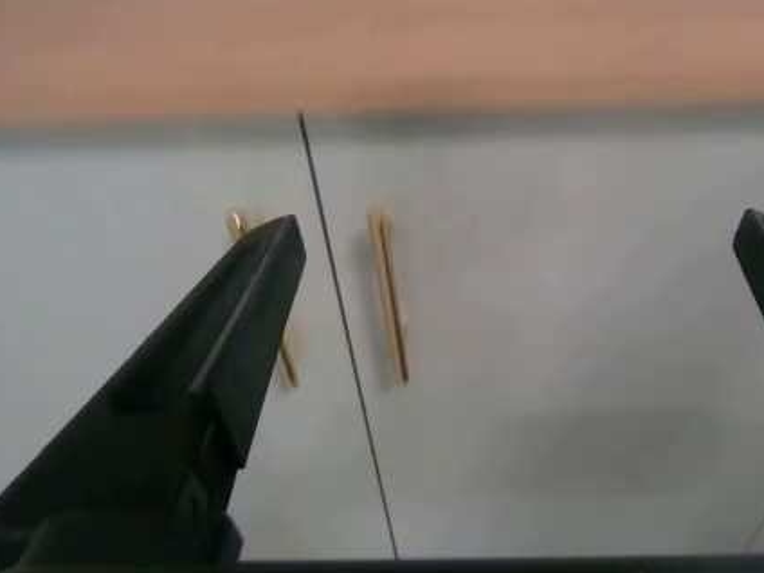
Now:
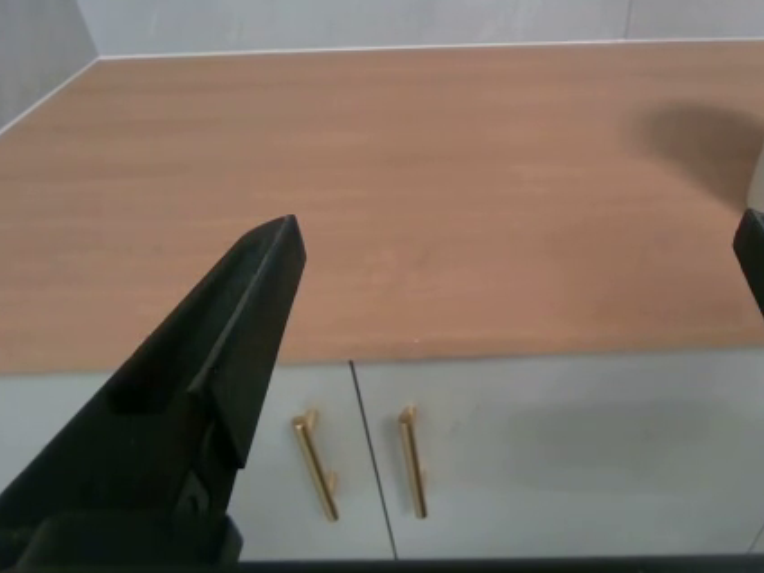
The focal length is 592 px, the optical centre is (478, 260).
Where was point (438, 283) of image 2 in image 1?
[419, 41]
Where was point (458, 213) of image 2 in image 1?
[448, 0]
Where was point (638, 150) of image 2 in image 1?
out of view
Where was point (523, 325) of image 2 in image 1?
[530, 66]
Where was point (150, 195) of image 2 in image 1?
out of view
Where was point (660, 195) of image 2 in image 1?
out of view
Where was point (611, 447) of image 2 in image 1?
[642, 291]
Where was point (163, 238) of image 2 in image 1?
[78, 21]
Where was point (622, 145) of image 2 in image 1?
out of view
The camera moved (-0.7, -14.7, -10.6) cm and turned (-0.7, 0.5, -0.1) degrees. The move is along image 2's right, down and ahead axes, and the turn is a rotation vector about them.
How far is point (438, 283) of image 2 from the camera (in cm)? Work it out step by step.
Match in image 1: (419, 41)
Lens distortion: small
Corrected for the turn = (419, 41) rotated by (0.7, -0.5, 0.1) degrees = (414, 32)
Shift in y = 32 - 283 = -251 px
Pixels from centre = 32 - 260 = -228 px
Depth = (focal length * move down - pixels from centre * move ahead) / shift = (592 * (-14.7) - (-228) * (-10.6)) / (-251) = (-8702.4 - 2416.8) / (-251) = -11119.2 / (-251) = 44.3 cm
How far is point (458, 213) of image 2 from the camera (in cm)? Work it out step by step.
Match in image 1: (448, 0)
Lens distortion: small
Corrected for the turn = (448, 0) rotated by (0.7, -0.5, 0.1) degrees = (443, -9)
Shift in y = -9 - 213 = -222 px
Pixels from centre = -9 - 260 = -269 px
Depth = (focal length * move down - pixels from centre * move ahead) / shift = (592 * (-14.7) - (-269) * (-10.6)) / (-222) = (-8702.4 - 2851.4) / (-222) = -11553.8 / (-222) = 52.0 cm
